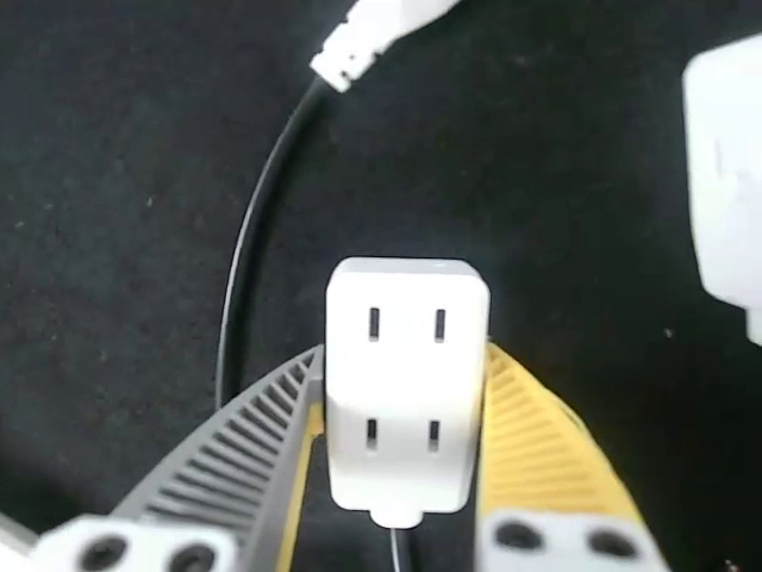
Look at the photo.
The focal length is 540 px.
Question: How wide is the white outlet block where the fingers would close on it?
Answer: Probably around 3.2 cm.

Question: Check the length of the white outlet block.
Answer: 5.7 cm end to end.

